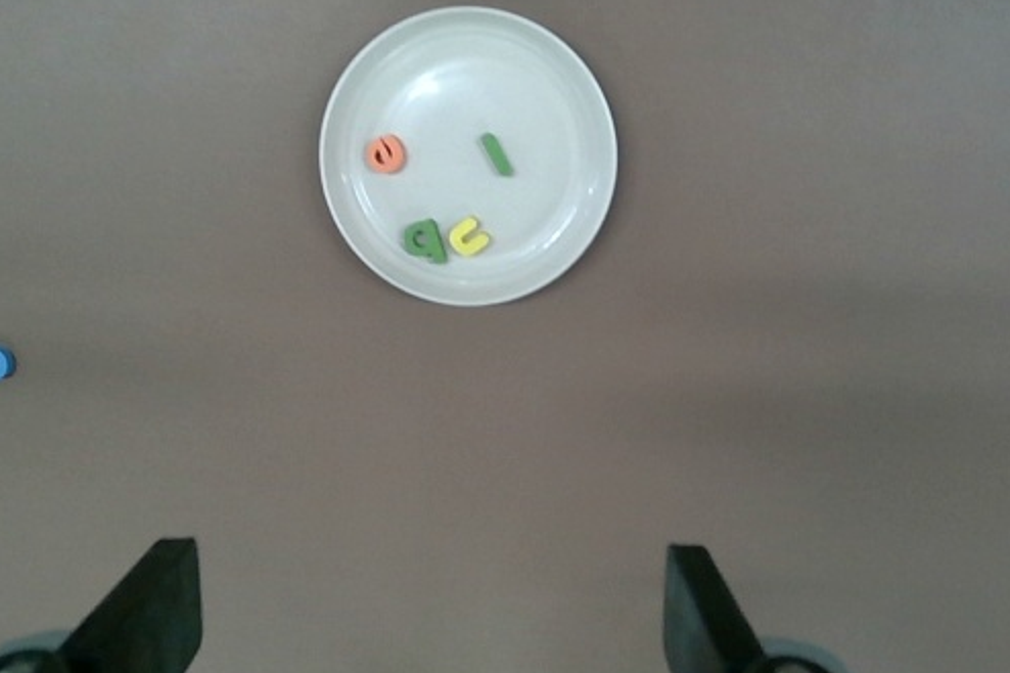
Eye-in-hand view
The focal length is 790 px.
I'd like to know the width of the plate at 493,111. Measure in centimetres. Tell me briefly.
It measures about 19.8 cm.

